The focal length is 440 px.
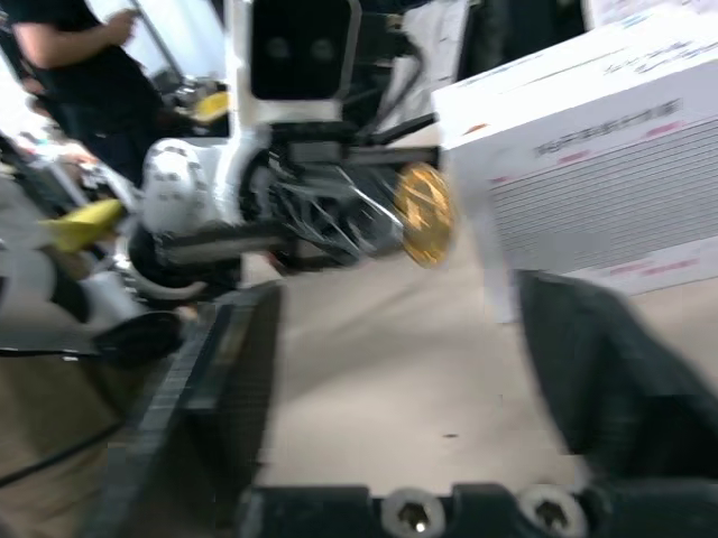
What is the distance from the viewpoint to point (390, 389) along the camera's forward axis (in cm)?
32.0

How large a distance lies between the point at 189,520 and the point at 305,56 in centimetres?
16.4

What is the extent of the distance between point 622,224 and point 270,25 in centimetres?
22.3

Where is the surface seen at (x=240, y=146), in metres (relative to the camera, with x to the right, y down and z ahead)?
(-0.049, -0.052, 0.190)

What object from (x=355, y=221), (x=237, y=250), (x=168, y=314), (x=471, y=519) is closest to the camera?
(x=471, y=519)

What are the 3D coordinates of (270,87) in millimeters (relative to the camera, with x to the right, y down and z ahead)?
(-34, -73, 179)

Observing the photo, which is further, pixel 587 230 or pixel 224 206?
pixel 587 230

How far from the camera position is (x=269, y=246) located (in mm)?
175

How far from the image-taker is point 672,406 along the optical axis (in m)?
0.062

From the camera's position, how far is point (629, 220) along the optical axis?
10.14 inches

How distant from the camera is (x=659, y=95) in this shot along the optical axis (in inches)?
8.78

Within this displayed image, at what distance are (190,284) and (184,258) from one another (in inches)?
7.47

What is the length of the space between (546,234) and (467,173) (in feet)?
0.210

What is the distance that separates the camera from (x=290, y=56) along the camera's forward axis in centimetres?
17.3

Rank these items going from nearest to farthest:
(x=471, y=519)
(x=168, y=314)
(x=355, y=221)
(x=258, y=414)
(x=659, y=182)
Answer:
(x=471, y=519)
(x=258, y=414)
(x=355, y=221)
(x=659, y=182)
(x=168, y=314)

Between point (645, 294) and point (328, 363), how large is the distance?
0.235m

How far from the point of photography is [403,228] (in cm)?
10.3

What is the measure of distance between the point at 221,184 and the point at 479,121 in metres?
0.163

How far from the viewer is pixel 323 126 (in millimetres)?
185

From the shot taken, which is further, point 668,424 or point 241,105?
point 241,105

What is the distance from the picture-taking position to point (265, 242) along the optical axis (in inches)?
6.83

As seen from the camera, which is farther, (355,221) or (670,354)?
(355,221)

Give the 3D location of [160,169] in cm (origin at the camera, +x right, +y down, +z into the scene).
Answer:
(-12.2, -6.1, 27.8)
